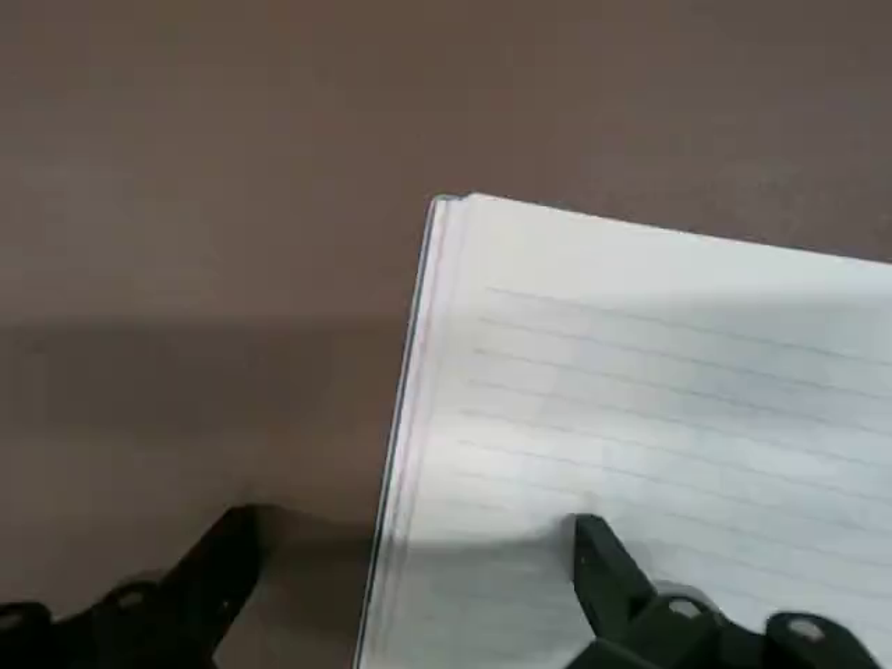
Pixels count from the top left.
Q1. sideways offset the lined page near (669, 377) vs gripper
No need to be exact. Reply in plain English.
A1. Probably 64 millimetres to the right.

Q2. How far away does the lined page near (669, 377) sit from the point where this was shot? No need to be exact. Reply in plain English.
A2. About 135 millimetres from the camera.

